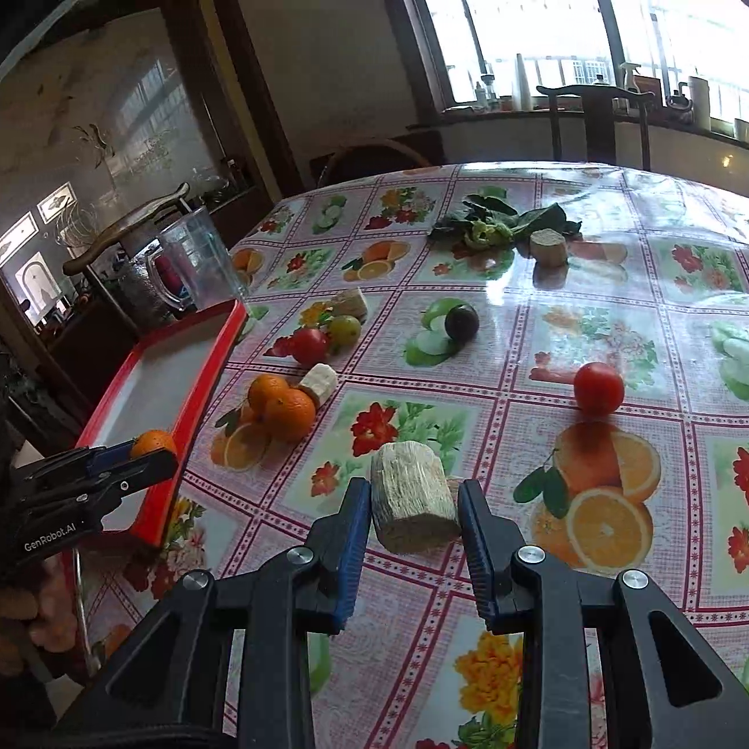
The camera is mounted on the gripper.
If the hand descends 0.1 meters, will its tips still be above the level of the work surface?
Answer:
no
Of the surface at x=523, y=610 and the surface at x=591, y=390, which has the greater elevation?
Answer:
the surface at x=523, y=610
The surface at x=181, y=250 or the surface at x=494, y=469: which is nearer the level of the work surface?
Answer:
the surface at x=494, y=469
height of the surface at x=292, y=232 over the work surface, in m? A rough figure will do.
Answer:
about 0.03 meters
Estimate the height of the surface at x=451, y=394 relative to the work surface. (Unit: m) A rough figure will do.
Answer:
about 0.00 meters
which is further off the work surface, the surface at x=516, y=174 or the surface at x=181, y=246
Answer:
the surface at x=181, y=246
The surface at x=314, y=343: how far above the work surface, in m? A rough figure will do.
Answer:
about 0.02 meters
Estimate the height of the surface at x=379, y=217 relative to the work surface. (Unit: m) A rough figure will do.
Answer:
about 0.02 meters
